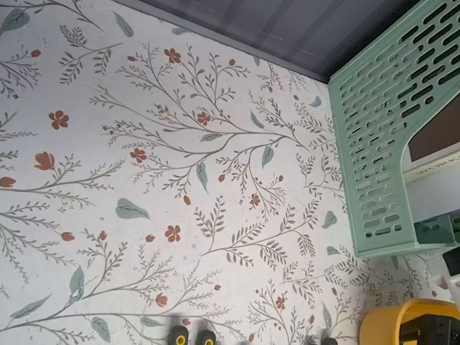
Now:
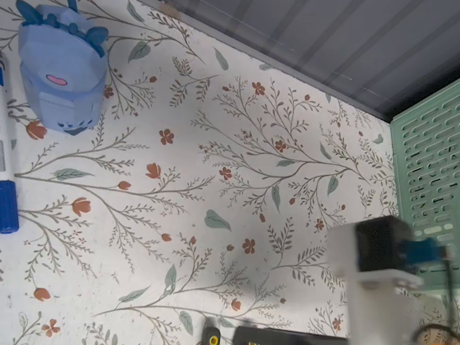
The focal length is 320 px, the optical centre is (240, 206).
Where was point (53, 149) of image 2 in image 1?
out of view
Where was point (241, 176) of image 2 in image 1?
[158, 156]
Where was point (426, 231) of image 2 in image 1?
[368, 194]
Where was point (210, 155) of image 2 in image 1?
[117, 136]
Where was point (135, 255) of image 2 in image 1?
[28, 262]
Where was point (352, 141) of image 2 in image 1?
[287, 106]
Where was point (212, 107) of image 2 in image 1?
[115, 81]
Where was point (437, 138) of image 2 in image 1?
[373, 94]
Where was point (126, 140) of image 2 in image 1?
[4, 128]
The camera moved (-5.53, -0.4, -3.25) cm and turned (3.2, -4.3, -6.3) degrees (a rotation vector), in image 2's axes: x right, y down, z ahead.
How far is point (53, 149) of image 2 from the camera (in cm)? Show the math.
Match in image 1: out of view, so can't triangulate
Depth ≈ 28.3 cm
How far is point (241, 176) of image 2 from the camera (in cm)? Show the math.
Match in image 1: (158, 156)
Lens distortion: small
Without the rotation = (158, 156) rotated by (-3.2, 4.3, 6.3) degrees = (188, 168)
Shift in x = 188 - 241 = -53 px
Pixels from centre = 188 - 240 = -52 px
Depth = (focal length * move right - pixels from centre * move ahead) / shift = (320 * (-5.53) - (-52) * (-3.25)) / (-53) = (-1769.6 - 169) / (-53) = -1938.6 / (-53) = 36.6 cm
